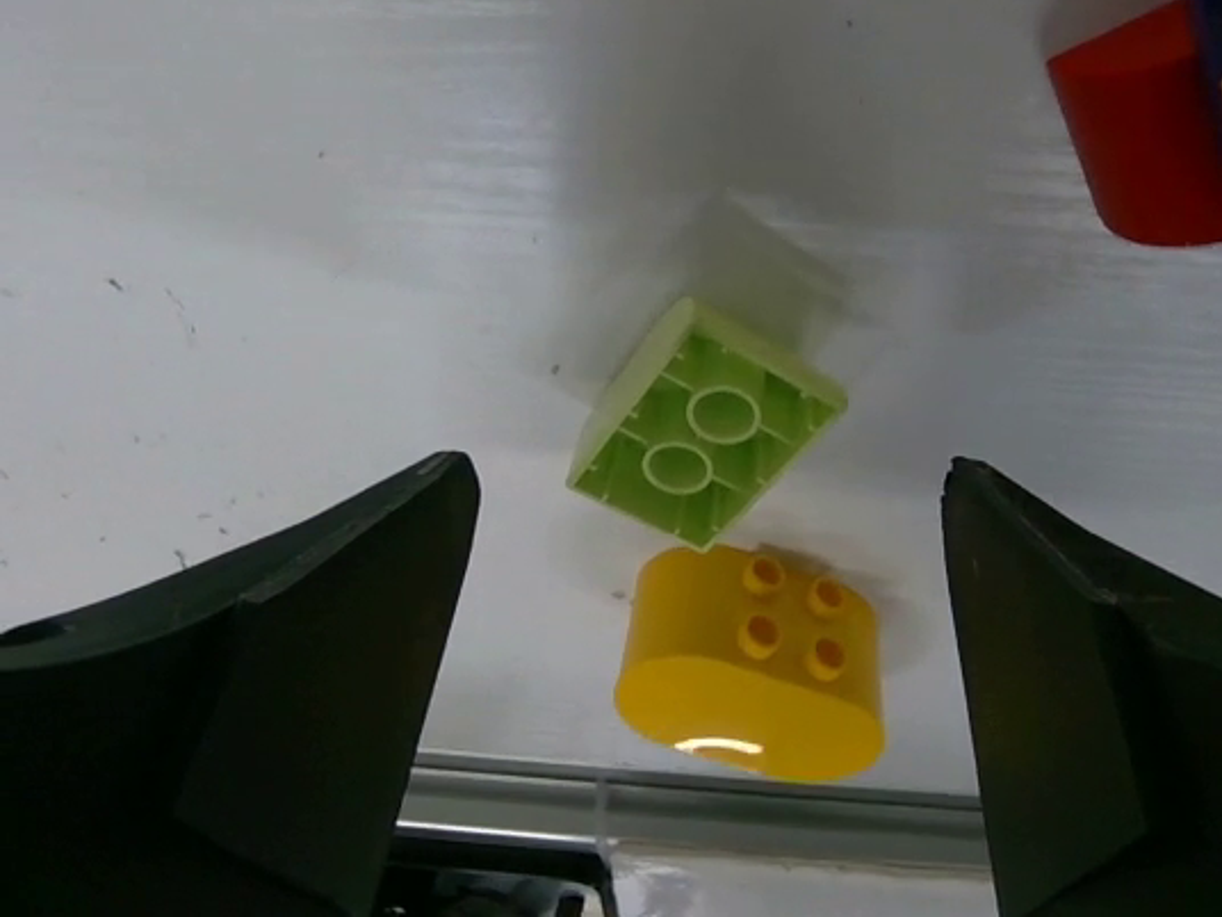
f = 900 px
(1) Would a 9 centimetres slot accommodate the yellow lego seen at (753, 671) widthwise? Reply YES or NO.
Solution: YES
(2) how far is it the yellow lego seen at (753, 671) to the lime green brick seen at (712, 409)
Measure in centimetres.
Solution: around 6.4 centimetres
